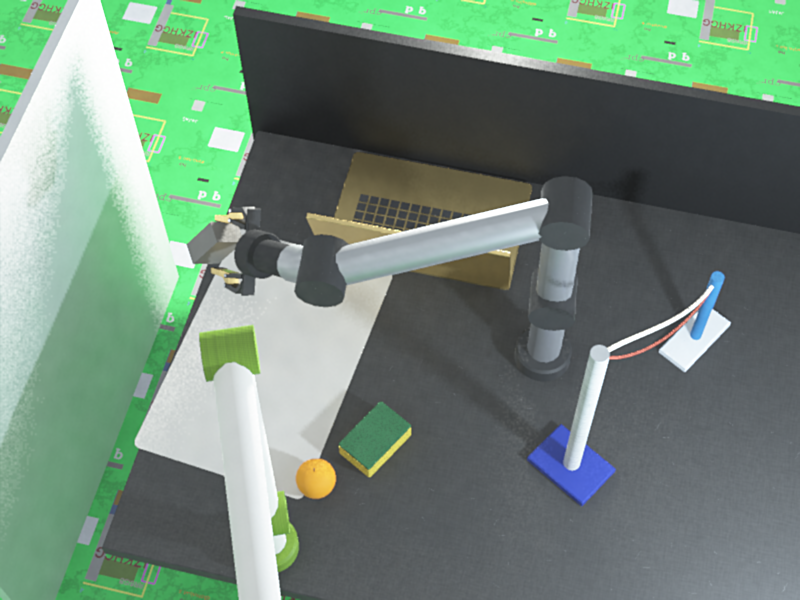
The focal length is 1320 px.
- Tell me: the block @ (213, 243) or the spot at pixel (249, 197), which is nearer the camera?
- the block @ (213, 243)
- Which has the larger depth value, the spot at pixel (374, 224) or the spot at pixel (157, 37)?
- the spot at pixel (157, 37)
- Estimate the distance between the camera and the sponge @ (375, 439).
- 2.11m
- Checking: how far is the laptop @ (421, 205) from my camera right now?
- 2.37m
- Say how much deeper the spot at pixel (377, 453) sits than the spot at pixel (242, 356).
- 0.46m
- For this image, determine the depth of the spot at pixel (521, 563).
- 2.04m
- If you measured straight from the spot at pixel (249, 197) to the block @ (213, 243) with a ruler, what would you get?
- 0.40m
